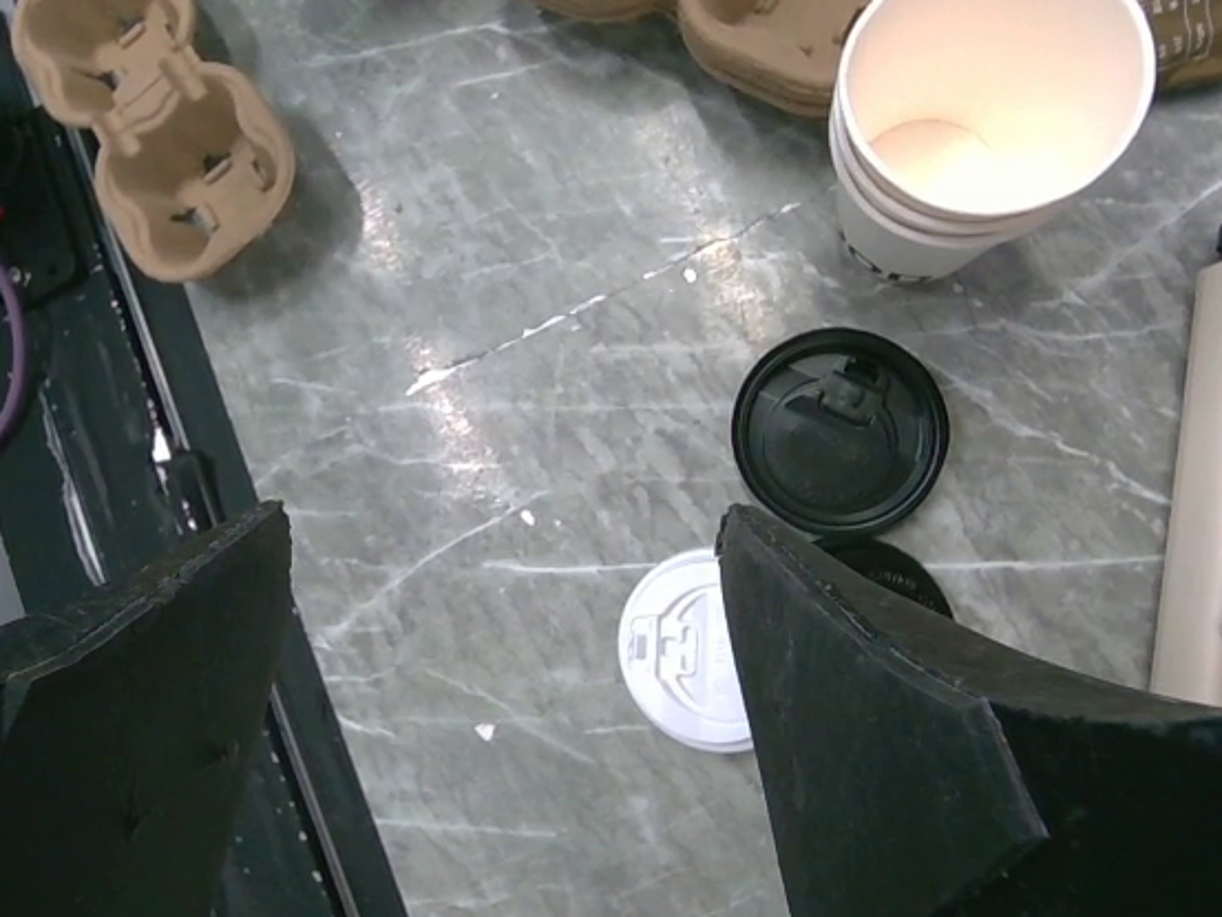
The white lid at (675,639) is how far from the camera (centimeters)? 38.7 centimeters, roughly.
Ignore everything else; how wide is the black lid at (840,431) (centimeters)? The black lid at (840,431): about 9.2 centimeters.
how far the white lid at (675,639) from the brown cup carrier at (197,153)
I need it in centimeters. My estimate is 36.4 centimeters.
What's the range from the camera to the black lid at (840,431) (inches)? Around 15.5 inches.
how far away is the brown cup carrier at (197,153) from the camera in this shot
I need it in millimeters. Approximately 483 millimeters.
